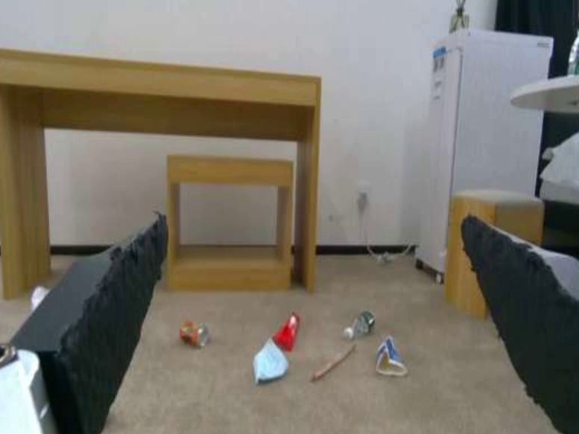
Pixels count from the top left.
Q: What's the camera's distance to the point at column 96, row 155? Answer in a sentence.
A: The depth of the point at column 96, row 155 is 2.10 m.
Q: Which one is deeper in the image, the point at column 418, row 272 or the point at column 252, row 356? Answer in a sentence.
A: Of the point at column 252, row 356 and the point at column 418, row 272, the one with the larger depth is the point at column 418, row 272.
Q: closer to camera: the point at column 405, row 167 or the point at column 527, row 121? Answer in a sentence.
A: Comparing the point at column 405, row 167 with the point at column 527, row 121, the nearer to the camera is the point at column 527, row 121.
